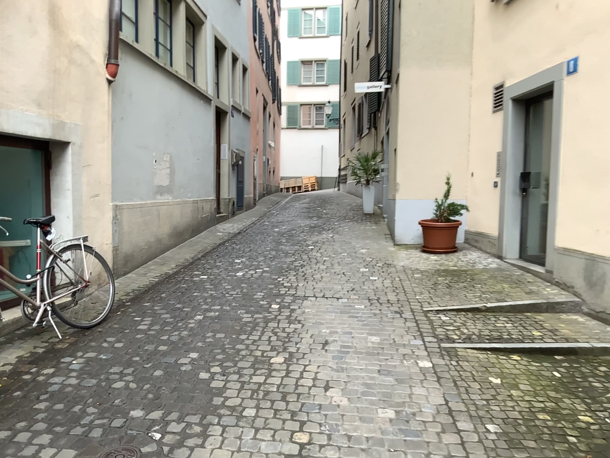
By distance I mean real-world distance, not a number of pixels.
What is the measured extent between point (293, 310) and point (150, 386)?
1.75m

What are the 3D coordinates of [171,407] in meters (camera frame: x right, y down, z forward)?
(-0.72, 1.00, 2.85)

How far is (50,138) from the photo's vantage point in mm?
4289

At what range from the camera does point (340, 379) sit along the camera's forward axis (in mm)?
3211

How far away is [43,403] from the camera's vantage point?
2857mm

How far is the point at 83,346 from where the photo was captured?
12.3 ft

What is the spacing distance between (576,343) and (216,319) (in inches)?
113

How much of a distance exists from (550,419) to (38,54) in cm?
448

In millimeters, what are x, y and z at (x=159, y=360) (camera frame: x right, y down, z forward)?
(-967, 901, 3494)

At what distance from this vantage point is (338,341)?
12.7 feet

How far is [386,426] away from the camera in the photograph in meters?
2.67

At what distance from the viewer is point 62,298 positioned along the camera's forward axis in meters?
3.97

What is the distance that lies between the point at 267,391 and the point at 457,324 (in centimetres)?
198

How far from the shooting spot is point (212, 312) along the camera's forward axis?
4566 mm

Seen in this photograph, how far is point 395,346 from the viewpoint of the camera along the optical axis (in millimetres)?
3789

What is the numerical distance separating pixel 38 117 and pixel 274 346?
266 cm

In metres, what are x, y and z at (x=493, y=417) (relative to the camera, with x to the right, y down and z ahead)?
(1.07, 1.04, 2.81)
